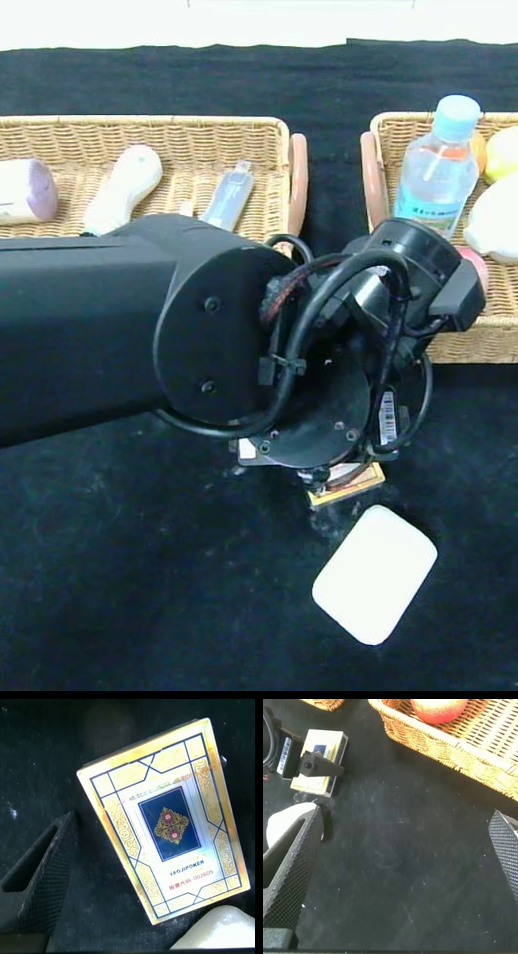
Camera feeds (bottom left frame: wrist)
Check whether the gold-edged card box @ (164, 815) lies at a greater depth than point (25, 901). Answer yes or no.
Yes
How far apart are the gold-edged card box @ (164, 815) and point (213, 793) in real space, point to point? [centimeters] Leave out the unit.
2.5
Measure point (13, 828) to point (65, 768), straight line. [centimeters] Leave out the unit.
4.3
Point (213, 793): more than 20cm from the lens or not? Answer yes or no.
No
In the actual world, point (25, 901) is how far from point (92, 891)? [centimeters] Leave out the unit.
7.3
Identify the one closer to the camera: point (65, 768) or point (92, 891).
point (65, 768)
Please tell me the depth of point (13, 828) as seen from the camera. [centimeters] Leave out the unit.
12.5
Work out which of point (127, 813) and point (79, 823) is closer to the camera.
point (127, 813)
